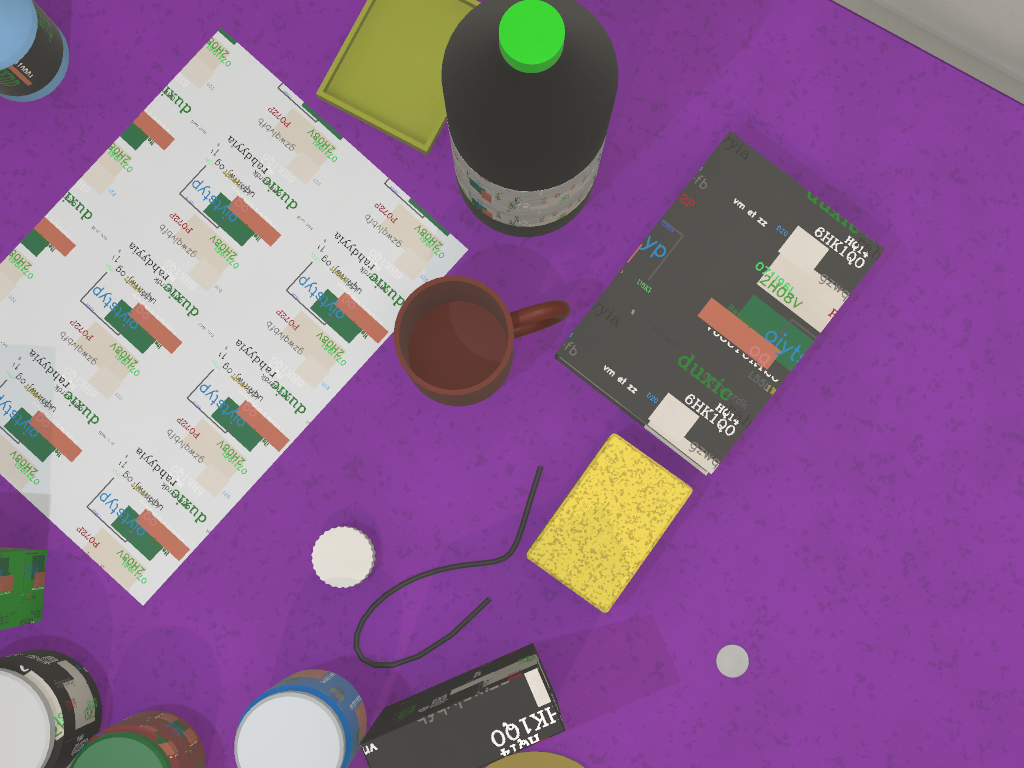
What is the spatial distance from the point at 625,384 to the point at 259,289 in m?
0.236

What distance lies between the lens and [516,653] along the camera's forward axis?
1.071 m

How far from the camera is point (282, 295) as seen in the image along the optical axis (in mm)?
1117

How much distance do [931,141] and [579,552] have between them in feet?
1.119

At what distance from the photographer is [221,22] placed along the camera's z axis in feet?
3.709

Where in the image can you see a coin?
(732, 660)

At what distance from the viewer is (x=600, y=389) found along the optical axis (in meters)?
1.112

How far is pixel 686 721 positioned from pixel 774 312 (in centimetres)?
25.5

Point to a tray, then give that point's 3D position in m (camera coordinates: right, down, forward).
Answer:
(396, 68), at (-0.072, -0.198, 1.125)

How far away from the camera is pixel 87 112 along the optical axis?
3.694 ft

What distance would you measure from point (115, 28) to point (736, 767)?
1.967 feet

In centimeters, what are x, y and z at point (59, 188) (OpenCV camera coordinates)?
(-28.3, -12.2, 112.2)

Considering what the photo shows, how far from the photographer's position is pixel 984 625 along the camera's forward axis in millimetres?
1102

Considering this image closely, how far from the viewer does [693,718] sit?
3.600 ft

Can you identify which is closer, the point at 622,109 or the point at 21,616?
the point at 21,616

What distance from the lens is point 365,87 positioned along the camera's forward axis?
1.124 m

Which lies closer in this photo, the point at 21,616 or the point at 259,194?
the point at 21,616

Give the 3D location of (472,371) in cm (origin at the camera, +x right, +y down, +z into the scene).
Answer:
(-2.4, -0.8, 111.0)
